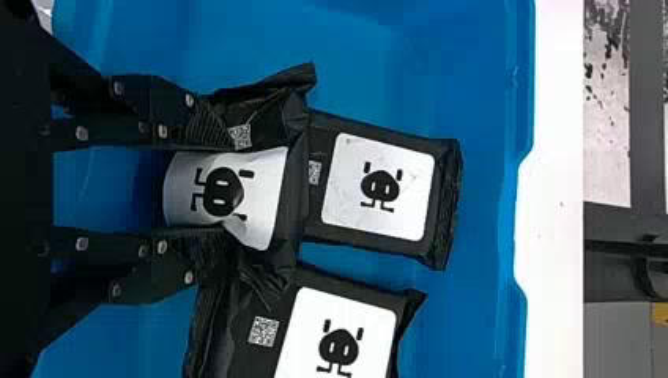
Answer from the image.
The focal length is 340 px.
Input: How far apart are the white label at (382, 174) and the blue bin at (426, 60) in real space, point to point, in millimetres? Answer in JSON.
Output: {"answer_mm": 106}
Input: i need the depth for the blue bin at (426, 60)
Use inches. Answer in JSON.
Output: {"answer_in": 10.2}
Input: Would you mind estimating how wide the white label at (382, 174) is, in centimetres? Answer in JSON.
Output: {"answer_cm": 6.7}
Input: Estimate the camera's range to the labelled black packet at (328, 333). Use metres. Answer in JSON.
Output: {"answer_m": 0.207}
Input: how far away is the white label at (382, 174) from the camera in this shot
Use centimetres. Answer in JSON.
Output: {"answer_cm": 21.6}
